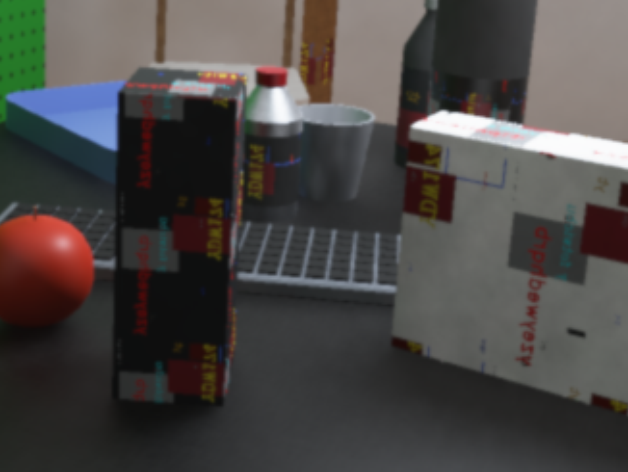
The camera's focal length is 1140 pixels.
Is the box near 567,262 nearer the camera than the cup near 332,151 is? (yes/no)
yes
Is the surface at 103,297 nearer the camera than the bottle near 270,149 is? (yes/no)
yes
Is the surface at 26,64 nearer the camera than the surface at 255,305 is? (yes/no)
no
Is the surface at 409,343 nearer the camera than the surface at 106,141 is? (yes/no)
yes
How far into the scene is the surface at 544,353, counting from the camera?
~77.4 centimetres
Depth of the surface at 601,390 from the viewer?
~76.1 centimetres
